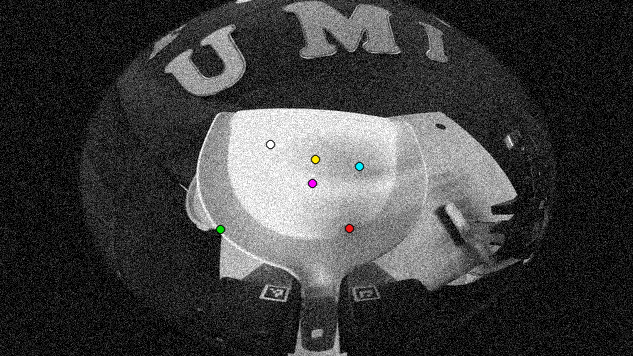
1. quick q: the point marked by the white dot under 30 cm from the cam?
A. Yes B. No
A
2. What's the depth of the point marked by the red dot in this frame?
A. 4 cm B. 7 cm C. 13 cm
C
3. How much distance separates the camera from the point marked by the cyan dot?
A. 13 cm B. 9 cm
A
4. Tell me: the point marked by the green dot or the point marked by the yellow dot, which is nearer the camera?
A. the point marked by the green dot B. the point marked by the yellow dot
A
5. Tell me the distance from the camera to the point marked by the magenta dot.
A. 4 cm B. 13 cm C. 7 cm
B
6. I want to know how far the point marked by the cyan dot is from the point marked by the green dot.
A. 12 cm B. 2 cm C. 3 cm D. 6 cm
A
